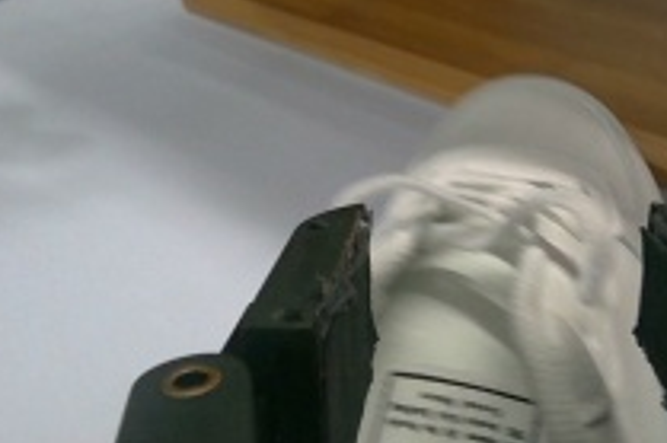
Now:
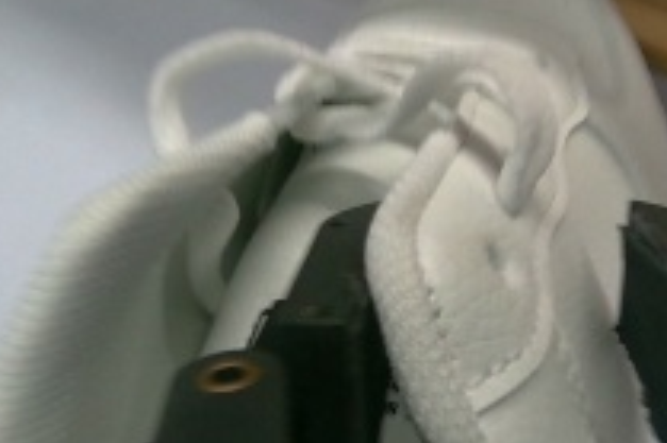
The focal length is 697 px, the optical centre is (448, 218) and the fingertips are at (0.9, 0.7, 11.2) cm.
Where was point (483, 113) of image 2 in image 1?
[554, 232]
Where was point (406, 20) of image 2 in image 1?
[477, 154]
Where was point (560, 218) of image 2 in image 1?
[615, 307]
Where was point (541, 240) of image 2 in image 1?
[606, 322]
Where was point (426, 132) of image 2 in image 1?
[517, 246]
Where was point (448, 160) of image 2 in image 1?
[543, 268]
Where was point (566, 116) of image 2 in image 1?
[608, 232]
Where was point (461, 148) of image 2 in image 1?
[547, 258]
